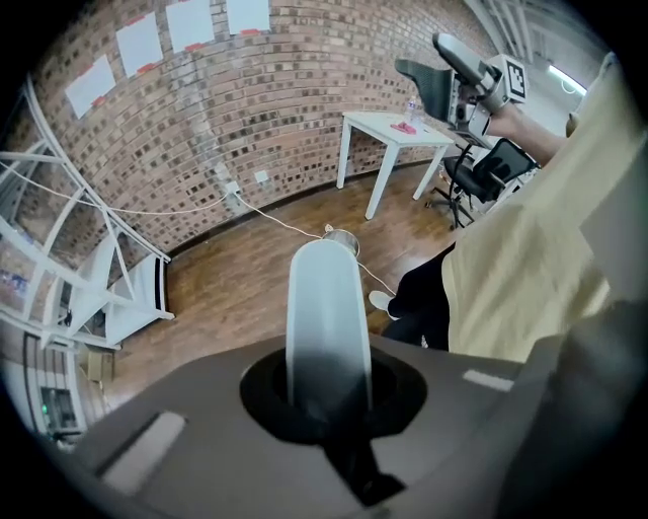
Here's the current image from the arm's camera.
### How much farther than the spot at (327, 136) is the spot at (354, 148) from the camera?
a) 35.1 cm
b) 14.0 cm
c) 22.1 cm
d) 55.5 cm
c

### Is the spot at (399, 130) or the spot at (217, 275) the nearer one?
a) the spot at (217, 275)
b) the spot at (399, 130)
b

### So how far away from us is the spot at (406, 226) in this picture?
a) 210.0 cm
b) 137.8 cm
b

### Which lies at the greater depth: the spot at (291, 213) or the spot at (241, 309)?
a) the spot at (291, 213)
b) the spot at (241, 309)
a

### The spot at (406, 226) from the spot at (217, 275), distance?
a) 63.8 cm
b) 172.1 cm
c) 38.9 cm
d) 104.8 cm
b

